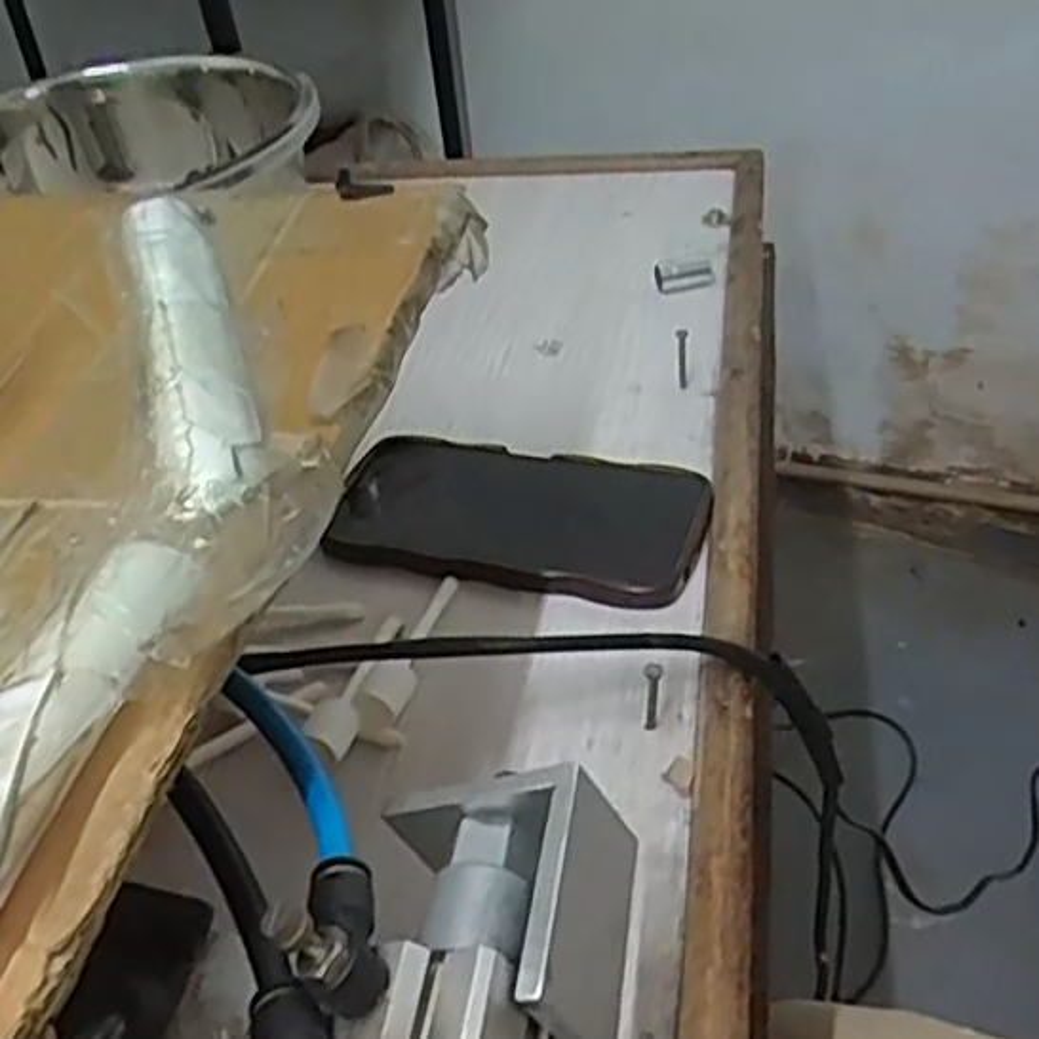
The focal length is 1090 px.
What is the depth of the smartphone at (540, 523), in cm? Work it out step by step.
Edge pixels: (338, 503), (702, 548)
Physical size across the line of sight ≈ 16.4 cm
Size in the image = sqrt((702 - 338)^2 + (548 - 503)^2) = 367 px
Distance = focal length * physical size / size in the image = 1090 * 16.4 / 367 = 48.7 cm
